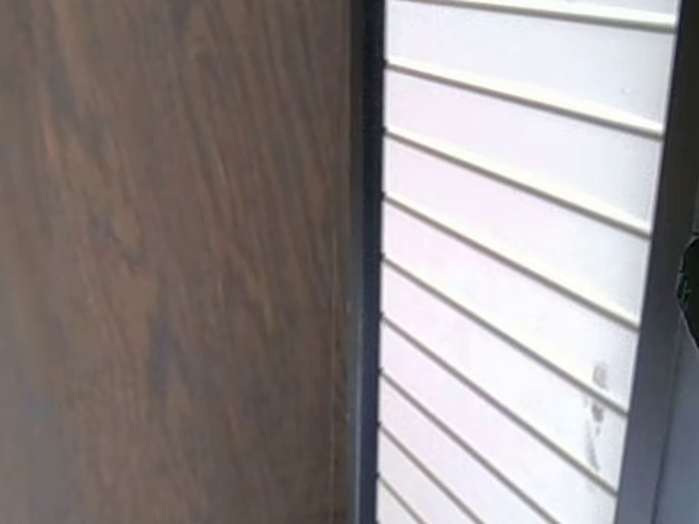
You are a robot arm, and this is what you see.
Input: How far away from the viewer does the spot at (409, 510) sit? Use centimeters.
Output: Roughly 31.5 cm.
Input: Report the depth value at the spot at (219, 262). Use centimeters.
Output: It's roughly 42.0 cm from the lens.
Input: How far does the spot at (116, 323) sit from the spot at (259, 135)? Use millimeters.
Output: Approximately 104 mm.
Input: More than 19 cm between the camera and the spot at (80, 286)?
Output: yep
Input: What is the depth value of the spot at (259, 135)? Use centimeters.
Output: That's 41.0 cm.
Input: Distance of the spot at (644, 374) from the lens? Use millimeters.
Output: It's about 182 mm away.
